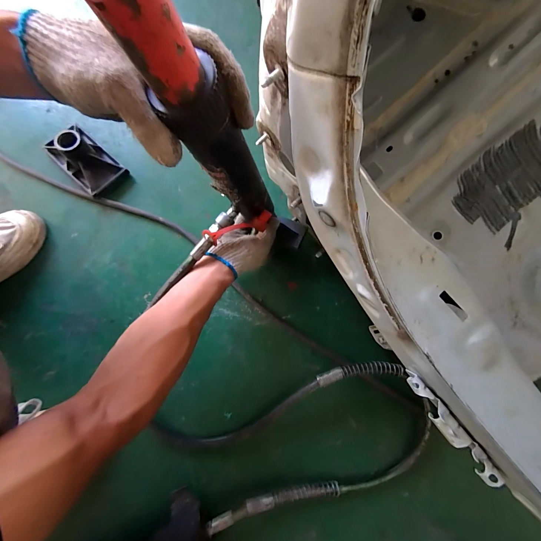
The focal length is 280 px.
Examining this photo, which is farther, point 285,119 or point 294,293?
point 294,293

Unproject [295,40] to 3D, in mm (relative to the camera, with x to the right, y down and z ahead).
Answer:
(15, -140, 168)

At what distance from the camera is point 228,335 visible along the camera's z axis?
51.9cm

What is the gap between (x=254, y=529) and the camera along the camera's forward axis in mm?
482

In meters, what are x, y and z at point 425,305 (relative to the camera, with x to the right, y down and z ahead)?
(0.128, 0.029, 0.227)

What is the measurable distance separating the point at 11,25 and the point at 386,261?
317 millimetres

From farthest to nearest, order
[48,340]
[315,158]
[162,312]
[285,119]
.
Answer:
[48,340] > [162,312] > [285,119] > [315,158]

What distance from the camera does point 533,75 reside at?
45.7 cm

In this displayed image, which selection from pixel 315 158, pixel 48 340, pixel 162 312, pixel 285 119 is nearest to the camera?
pixel 315 158

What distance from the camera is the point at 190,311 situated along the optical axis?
358mm

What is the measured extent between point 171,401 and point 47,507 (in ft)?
0.93

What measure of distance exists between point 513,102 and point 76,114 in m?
0.84

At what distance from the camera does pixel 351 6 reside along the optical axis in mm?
143

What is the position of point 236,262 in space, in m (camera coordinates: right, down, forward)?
(-0.051, -0.013, 0.418)

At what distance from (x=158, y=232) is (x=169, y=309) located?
0.805 feet

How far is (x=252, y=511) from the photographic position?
1.413 ft

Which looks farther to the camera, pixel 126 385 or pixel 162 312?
pixel 162 312

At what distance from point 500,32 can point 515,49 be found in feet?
0.12

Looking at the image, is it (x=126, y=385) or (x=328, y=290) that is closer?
(x=126, y=385)

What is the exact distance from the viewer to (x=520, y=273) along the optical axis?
0.55 meters

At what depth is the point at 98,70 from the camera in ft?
0.62

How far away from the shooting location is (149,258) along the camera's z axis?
1.774 ft

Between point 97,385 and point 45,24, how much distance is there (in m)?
0.32
